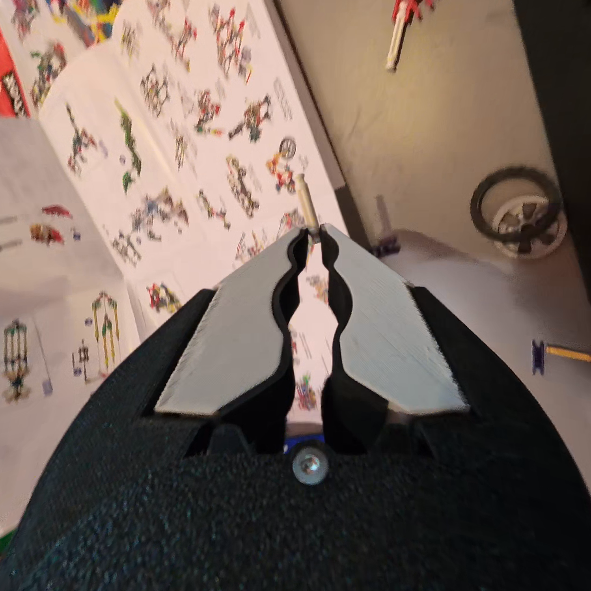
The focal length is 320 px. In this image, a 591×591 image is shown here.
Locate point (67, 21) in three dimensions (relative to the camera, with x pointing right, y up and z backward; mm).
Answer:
(-204, 248, -275)

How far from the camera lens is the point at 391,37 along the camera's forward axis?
17.5 centimetres

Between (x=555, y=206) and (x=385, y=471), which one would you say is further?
(x=555, y=206)

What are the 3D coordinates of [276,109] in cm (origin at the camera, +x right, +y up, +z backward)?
(-1.2, 12.6, -20.1)

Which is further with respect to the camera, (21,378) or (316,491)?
(21,378)

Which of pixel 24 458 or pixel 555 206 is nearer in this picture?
pixel 555 206

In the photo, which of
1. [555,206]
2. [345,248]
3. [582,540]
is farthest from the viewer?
[555,206]

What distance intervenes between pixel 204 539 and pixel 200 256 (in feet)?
0.940

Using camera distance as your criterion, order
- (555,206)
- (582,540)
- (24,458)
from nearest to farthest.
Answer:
(582,540) → (555,206) → (24,458)

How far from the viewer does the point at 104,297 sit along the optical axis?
375 mm

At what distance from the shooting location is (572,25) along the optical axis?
0.127 metres

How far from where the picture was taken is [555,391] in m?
0.212

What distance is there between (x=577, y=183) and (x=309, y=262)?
167 mm

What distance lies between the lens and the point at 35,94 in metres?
0.324

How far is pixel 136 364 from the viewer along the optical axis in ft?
0.254

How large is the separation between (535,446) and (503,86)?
0.194 meters

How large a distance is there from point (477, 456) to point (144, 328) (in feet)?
1.251

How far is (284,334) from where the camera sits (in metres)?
0.082

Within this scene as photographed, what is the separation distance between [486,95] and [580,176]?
6.8 cm

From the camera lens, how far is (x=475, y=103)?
16.9 centimetres

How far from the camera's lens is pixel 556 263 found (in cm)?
18.3

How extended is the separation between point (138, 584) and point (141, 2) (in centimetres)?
31.8

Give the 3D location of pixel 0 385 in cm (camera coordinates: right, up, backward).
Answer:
(-26.6, -7.8, -32.0)
